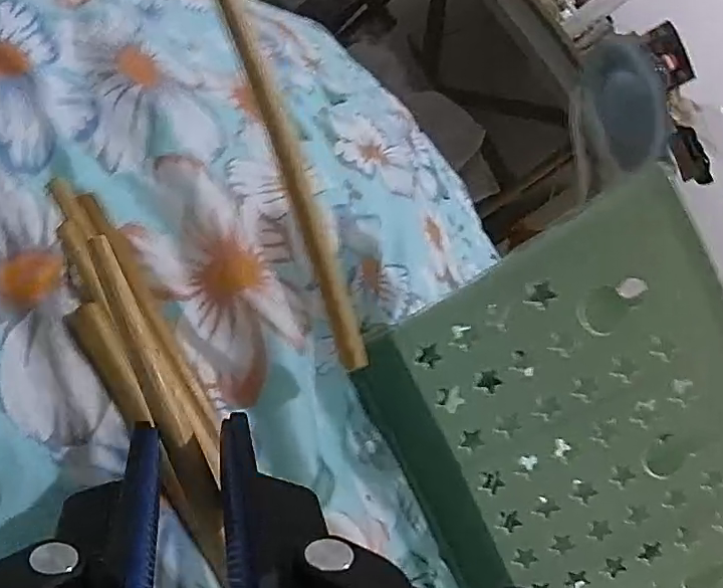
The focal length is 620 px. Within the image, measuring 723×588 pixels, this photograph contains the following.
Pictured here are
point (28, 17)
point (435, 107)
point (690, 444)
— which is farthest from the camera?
point (435, 107)

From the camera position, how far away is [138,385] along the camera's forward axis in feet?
0.447

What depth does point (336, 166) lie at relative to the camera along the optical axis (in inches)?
12.39

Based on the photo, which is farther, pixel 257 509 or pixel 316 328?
pixel 316 328

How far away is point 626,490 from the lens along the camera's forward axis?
22.2 cm

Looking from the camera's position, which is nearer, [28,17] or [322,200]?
[28,17]

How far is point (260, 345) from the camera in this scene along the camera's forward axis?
0.186 metres

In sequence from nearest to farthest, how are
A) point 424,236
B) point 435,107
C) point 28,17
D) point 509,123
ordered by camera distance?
point 28,17 → point 424,236 → point 435,107 → point 509,123

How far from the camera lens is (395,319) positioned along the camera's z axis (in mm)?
296

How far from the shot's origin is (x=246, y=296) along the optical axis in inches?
7.42

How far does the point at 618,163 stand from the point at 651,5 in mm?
2274

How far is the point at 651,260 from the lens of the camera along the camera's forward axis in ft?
0.675

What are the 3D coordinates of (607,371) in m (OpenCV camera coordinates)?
(0.094, 0.028, 0.219)

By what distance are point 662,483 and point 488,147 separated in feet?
5.680

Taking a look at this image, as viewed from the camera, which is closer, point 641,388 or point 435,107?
point 641,388

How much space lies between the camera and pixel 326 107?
0.358 metres

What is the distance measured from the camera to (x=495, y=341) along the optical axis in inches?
9.22

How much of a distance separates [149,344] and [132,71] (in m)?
0.104

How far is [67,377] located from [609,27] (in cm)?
152.0

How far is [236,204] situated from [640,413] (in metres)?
0.168

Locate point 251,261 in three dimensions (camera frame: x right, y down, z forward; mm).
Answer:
(-35, -10, 194)

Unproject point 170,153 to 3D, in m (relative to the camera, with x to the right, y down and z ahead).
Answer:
(-0.061, -0.046, 0.190)

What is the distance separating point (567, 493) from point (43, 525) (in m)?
0.196
